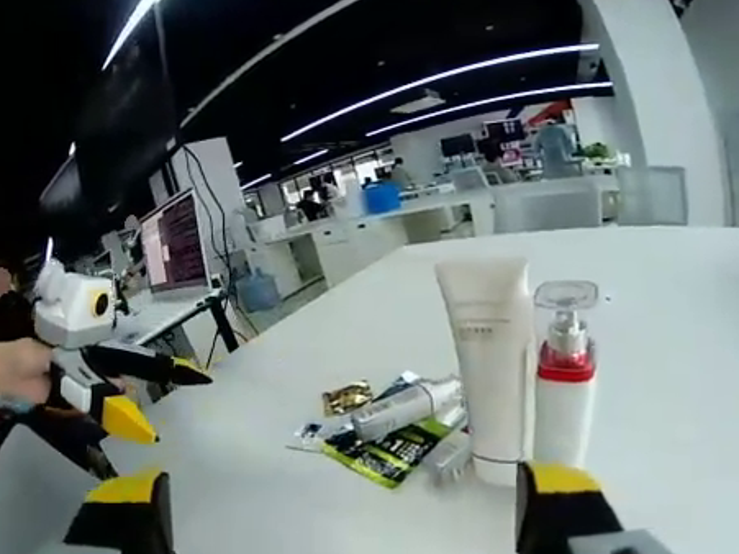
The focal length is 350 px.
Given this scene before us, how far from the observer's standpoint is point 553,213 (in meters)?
1.092

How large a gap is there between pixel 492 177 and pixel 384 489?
3836 millimetres

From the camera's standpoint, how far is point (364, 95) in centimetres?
449.0

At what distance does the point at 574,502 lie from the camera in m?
0.061

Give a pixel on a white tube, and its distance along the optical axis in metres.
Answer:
(485, 367), 0.208 metres

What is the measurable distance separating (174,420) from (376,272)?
0.697 meters

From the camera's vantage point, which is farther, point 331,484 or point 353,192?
point 353,192

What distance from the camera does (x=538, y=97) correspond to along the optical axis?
4.668m

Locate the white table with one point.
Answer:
[738, 467]

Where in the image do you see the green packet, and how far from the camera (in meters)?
(389,456), 0.298 meters

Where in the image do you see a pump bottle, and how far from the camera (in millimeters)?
[566,384], 167 millimeters

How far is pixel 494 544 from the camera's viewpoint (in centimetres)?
17.6

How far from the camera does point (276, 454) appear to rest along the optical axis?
1.110 feet

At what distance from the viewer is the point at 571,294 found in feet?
0.563

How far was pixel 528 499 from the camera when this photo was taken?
0.228ft

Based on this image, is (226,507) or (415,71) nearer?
(226,507)

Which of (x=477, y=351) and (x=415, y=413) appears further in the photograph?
(x=415, y=413)

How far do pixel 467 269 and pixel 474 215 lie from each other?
7.535 ft

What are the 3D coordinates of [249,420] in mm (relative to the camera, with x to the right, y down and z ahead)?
(-162, 193, 419)

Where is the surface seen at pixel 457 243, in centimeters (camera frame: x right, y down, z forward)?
(29.5, -11.6, 112.4)

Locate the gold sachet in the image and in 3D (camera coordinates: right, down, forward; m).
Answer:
(348,399), at (-0.026, 0.155, 0.419)

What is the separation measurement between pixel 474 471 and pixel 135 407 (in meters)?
0.277
